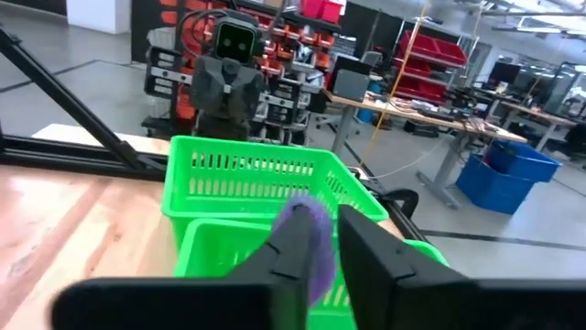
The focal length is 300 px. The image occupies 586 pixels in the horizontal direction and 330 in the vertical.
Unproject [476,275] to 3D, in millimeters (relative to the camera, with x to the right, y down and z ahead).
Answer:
(1157, 696, 1856)

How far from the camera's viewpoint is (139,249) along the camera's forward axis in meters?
0.388

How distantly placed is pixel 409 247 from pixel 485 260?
8.002 ft

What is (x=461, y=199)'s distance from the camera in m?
2.918

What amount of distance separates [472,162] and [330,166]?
320.0 cm

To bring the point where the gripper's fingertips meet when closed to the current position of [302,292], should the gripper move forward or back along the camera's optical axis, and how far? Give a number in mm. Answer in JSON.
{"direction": "back", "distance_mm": 46}

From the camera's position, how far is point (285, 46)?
2.012 metres

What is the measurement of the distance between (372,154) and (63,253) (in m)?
3.236

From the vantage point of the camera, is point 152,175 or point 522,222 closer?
point 152,175

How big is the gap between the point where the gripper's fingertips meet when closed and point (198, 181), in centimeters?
27.1

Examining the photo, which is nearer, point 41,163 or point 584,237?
point 41,163

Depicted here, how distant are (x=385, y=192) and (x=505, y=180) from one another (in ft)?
8.874

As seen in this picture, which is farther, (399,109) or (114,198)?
(399,109)

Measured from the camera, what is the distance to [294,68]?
79.57 inches

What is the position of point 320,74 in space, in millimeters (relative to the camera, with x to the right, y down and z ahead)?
(188, -652, 2108)

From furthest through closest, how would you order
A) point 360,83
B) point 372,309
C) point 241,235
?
point 360,83 > point 241,235 > point 372,309

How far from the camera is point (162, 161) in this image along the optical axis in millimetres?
584

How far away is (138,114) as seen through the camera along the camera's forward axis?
2.676 metres

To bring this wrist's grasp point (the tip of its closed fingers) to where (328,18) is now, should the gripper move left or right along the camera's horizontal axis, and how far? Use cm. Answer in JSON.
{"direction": "right", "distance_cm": 21.4}

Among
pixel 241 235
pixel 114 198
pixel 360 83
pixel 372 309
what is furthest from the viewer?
pixel 360 83

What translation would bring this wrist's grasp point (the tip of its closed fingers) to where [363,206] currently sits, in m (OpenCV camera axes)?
(0.061, 0.024, 0.199)

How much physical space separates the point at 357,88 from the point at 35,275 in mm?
2044

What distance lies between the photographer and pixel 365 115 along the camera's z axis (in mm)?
4126

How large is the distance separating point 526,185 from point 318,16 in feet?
8.059

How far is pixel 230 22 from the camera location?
353 mm

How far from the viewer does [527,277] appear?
196.7cm

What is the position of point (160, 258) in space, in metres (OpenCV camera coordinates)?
(-0.175, 0.121, 0.382)
